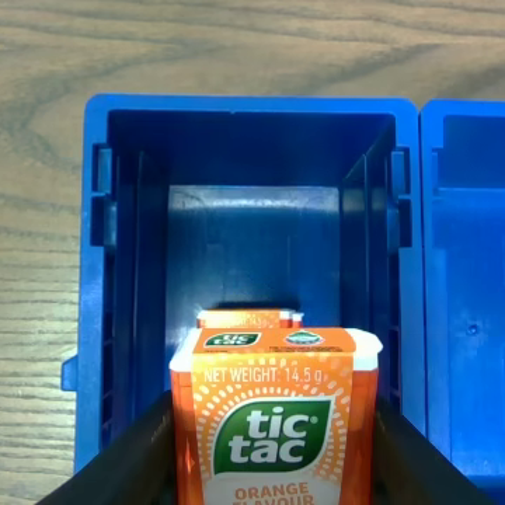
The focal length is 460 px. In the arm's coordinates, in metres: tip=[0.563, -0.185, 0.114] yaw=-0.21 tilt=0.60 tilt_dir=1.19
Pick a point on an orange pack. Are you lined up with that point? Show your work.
Orange pack: pixel (272, 385)
Spot straight below the gripper: (266, 422)
Offset right in the picture ≈ -0.001 m
Offset up in the picture ≈ 0.012 m
Picture right, in the arm's axes = (cos(yaw), sin(yaw)) = (cos(-0.21), sin(-0.21)) = (0.978, -0.208)
Picture up, in the arm's axes = (-sin(yaw), cos(yaw)) = (0.208, 0.978)
Move = offset right × picture right + offset up × picture up = -0.001 × (0.978, -0.208) + 0.012 × (0.208, 0.978) = (0.002, 0.012) m
Target = tip + move = (0.563, -0.185) + (0.002, 0.012) = (0.565, -0.173) m
Length of the move = √(0.002² + 0.012²) = 0.012 m
Lined up (within 0.02 m)? 0.012 < 0.02, so yes
